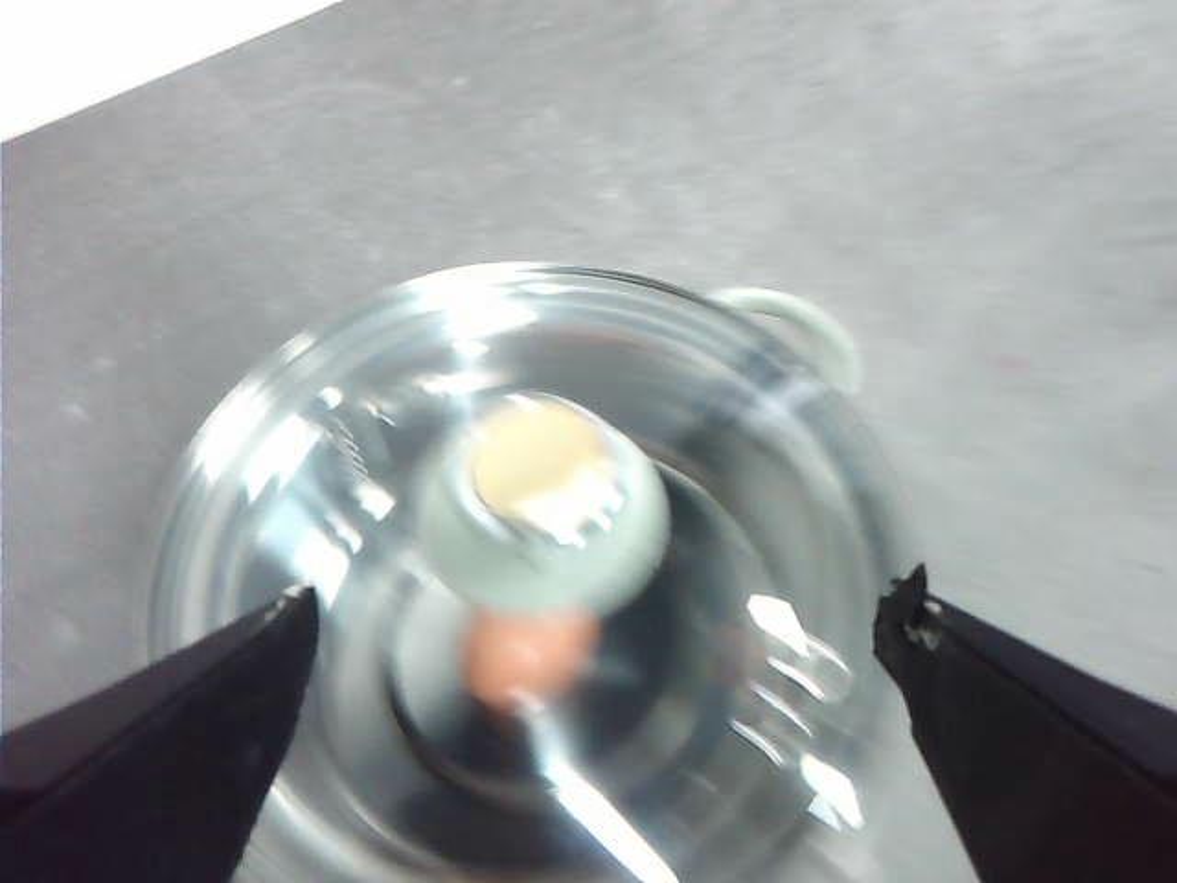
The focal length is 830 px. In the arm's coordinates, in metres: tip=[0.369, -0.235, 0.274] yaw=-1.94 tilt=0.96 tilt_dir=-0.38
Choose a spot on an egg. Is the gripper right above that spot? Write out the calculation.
Egg: pixel (530, 652)
Spot straight below the gripper: (592, 862)
Offset right in the image ~ -0.025 m
Offset up in the image ~ 0.064 m
Image right, in the arm's axes = (cos(yaw), sin(yaw)) = (cos(-1.94), sin(-1.94)) = (-0.361, -0.933)
Image up, in the arm's axes = (-sin(yaw), cos(yaw)) = (0.933, -0.361)
Move = offset right * image right + offset up * image up = -0.025 * (-0.361, -0.933) + 0.064 * (0.933, -0.361) = (0.069, 0.000) m
New position = tip + move = (0.369, -0.235) + (0.069, 0.000) = (0.438, -0.235) m
Length of the move = sqrt(0.069**2 + 0.000**2) = 0.069 m
Lined up (within 0.02 m)? 0.069 >= 0.02, so no
